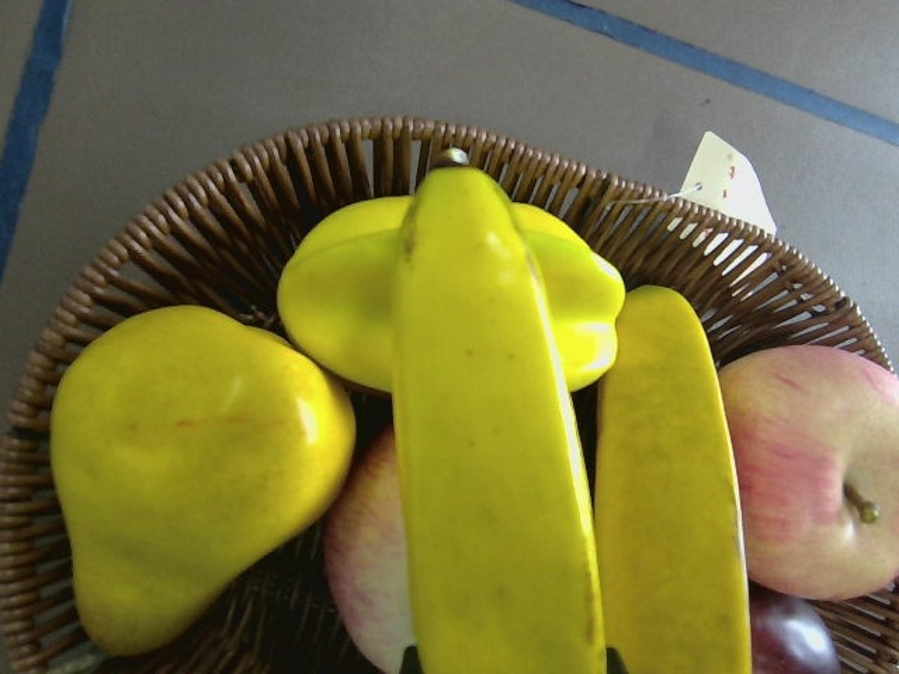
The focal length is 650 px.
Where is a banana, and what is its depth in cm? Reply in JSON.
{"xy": [503, 579], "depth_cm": 11.0}
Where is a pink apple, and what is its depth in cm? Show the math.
Pixel: (812, 410)
Opposite edges: (809, 346), (809, 597)
Span in the image = 597 - 346 = 251 px
Real span: about 7.9 cm
Depth = focal length * real span / span in the image = 650 * 7.9 / 251 = 20.5 cm
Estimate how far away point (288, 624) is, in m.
0.22
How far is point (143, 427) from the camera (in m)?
0.14
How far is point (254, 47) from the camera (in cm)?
22.9
